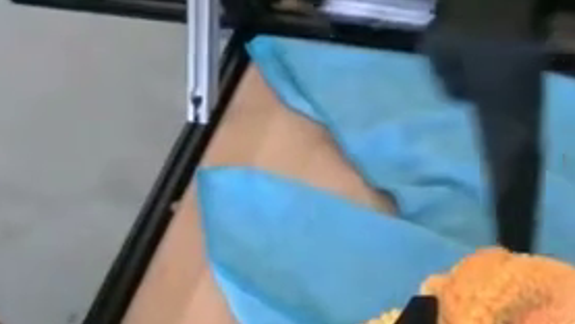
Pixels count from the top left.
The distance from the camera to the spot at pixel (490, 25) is 15.1 cm.
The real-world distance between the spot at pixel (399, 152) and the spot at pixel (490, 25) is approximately 36.8 cm.
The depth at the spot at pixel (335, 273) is 48.0 cm.
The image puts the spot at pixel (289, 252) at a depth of 50.2 cm.
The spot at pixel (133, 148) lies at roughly 180.5 cm from the camera.
